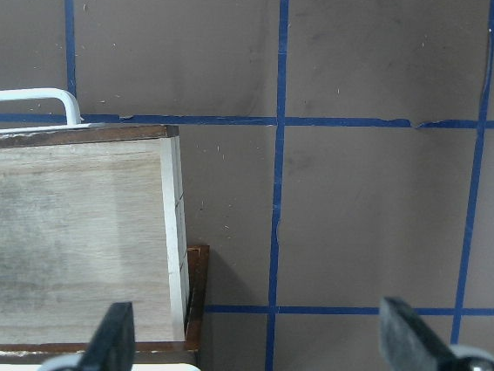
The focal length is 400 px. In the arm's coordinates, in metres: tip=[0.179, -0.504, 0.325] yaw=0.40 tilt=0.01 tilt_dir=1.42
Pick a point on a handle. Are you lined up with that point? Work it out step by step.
Handle: at (68, 99)
Going straight down, the gripper lands at: (235, 184)
Error right in the picture ≈ -0.135 m
Error up in the picture ≈ 0.095 m
Picture right, in the arm's axes = (cos(yaw), sin(yaw)) = (cos(0.40), sin(0.40)) = (0.921, 0.389)
Picture up, in the arm's axes = (-sin(yaw), cos(yaw)) = (-0.389, 0.921)
Move = error right × picture right + error up × picture up = -0.135 × (0.921, 0.389) + 0.095 × (-0.389, 0.921) = (-0.161, 0.035) m
Goal = tip + move = (0.179, -0.504) + (-0.161, 0.035) = (0.018, -0.469) m
Length of the move = √((-0.161)² + 0.035²) = 0.165 m
Lined up (within 0.02 m)? 0.165 ≥ 0.02, so no
